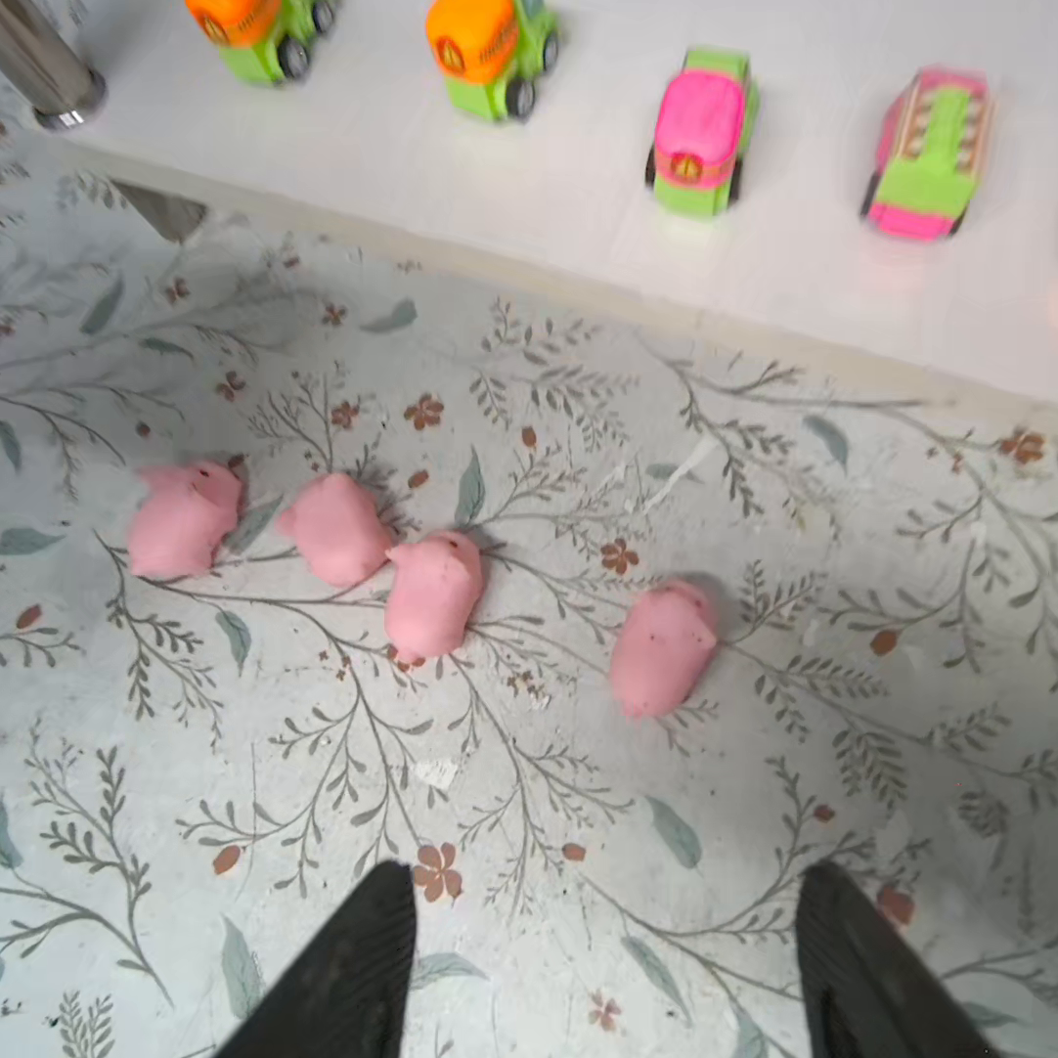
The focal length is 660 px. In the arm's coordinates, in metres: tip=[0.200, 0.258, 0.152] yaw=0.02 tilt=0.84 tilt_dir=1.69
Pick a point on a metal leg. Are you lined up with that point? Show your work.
Metal leg: pixel (38, 65)
Where the gripper would land if it went straight down: (647, 833)
Offset right in the image ≈ -0.216 m
Offset up in the image ≈ 0.254 m
Image right, in the arm's axes = (cos(yaw), sin(yaw)) = (cos(0.02), sin(0.02)) = (1.000, 0.020)
Image up, in the arm's axes = (-sin(yaw), cos(yaw)) = (-0.020, 1.000)
Move = offset right * image right + offset up * image up = -0.216 * (1.000, 0.020) + 0.254 * (-0.020, 1.000) = (-0.221, 0.250) m
Goal = tip + move = (0.200, 0.258) + (-0.221, 0.250) = (-0.021, 0.508) m
Length of the move = sqrt((-0.221)^2 + 0.250^2) = 0.334 m
Lined up (within 0.02 m)? 0.334 >= 0.02, so no
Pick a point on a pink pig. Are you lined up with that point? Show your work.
Pink pig: pixel (188, 513)
Where the gripper would land if it went straight down: (647, 833)
Offset right in the image ≈ -0.171 m
Offset up in the image ≈ 0.107 m
Image right, in the arm's axes = (cos(yaw), sin(yaw)) = (cos(0.02), sin(0.02)) = (1.000, 0.020)
Image up, in the arm's axes = (-sin(yaw), cos(yaw)) = (-0.020, 1.000)
Move = offset right * image right + offset up * image up = -0.171 * (1.000, 0.020) + 0.107 * (-0.020, 1.000) = (-0.173, 0.104) m
Goal = tip + move = (0.200, 0.258) + (-0.173, 0.104) = (0.027, 0.362) m
Length of the move = sqrt((-0.173)^2 + 0.104^2) = 0.202 m
Lined up (within 0.02 m)? 0.202 >= 0.02, so no
